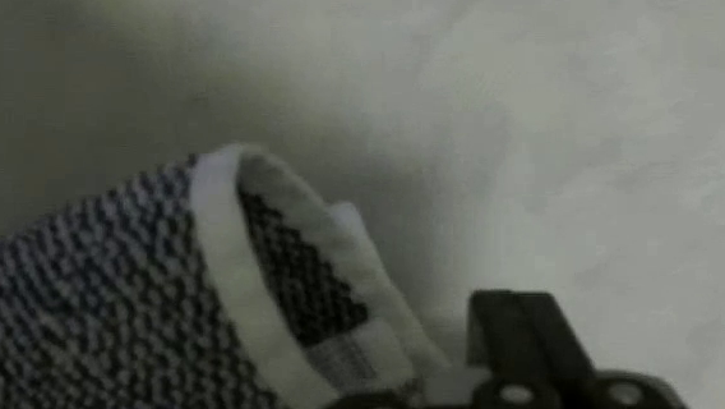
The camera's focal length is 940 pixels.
The distance from the camera to the point at (149, 127) is 251 millimeters.
The distance from the camera to the point at (642, 95) is 272 millimeters.
The distance from the camera to the point at (175, 235) is 159 millimeters.
